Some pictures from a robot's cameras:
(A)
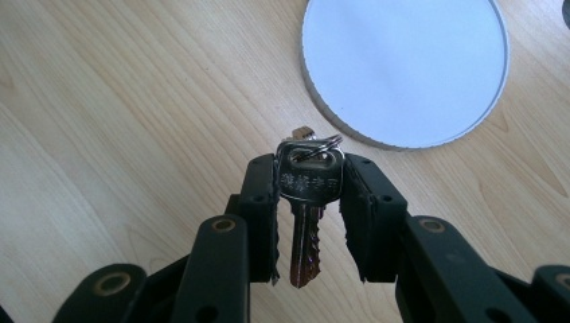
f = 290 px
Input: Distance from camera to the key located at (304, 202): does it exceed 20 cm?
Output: No.
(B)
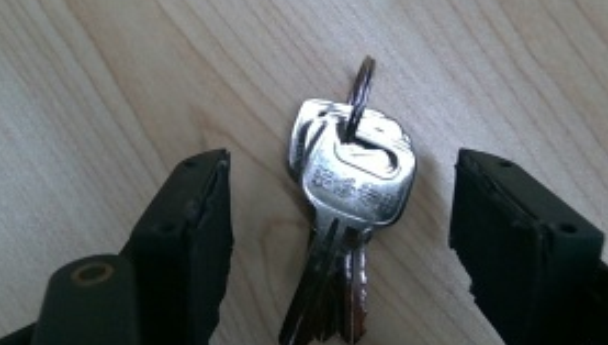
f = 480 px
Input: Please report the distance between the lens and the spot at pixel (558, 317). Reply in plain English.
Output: Relative to the camera, the spot at pixel (558, 317) sits at a depth of 7 cm.
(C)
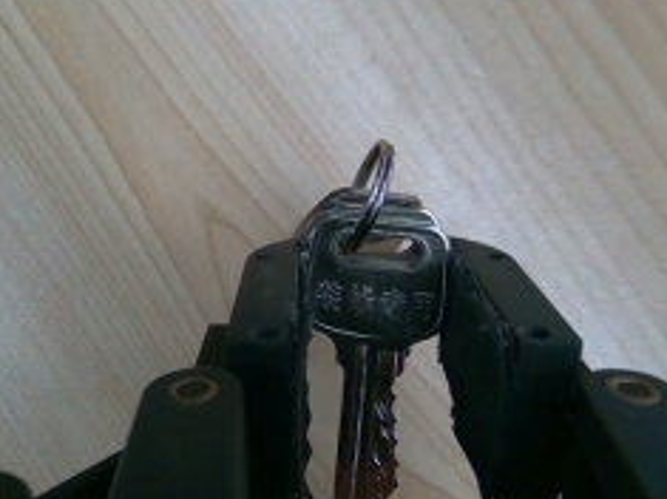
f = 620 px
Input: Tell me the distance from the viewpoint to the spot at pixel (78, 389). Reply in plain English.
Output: The depth of the spot at pixel (78, 389) is 15 cm.
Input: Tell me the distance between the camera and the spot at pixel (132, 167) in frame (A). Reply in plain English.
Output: In camera coordinates, the spot at pixel (132, 167) in frame (A) has a depth of 22 cm.
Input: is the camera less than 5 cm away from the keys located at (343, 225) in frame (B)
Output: No.
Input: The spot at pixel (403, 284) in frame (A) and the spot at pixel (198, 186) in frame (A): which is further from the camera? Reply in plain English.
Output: Depth comparison of the spot at pixel (403, 284) in frame (A) and the spot at pixel (198, 186) in frame (A): the farther is the spot at pixel (198, 186) in frame (A).
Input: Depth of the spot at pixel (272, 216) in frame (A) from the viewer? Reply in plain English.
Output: Seen from the camera, the spot at pixel (272, 216) in frame (A) lies at a depth of 8 cm.
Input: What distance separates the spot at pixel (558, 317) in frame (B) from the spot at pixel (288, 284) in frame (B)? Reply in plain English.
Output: A string stretched from the spot at pixel (558, 317) in frame (B) to the spot at pixel (288, 284) in frame (B) would measure 6 cm.
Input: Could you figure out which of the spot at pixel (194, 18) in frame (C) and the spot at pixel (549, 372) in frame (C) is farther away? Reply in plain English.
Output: Of the pair the spot at pixel (194, 18) in frame (C) and the spot at pixel (549, 372) in frame (C), the one farther out is the spot at pixel (194, 18) in frame (C).
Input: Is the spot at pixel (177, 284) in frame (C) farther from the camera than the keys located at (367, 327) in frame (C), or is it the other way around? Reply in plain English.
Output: Looking at the spot at pixel (177, 284) in frame (C) and the keys located at (367, 327) in frame (C), the one further back is the spot at pixel (177, 284) in frame (C).
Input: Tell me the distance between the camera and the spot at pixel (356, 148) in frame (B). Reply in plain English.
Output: By my estimate, the spot at pixel (356, 148) in frame (B) is 11 cm from the camera.
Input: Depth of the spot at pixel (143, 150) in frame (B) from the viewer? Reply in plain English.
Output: The range from the camera to the spot at pixel (143, 150) in frame (B) is 12 cm.
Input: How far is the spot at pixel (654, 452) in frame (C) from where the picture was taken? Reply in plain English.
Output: The camera depth at the spot at pixel (654, 452) in frame (C) is 6 cm.
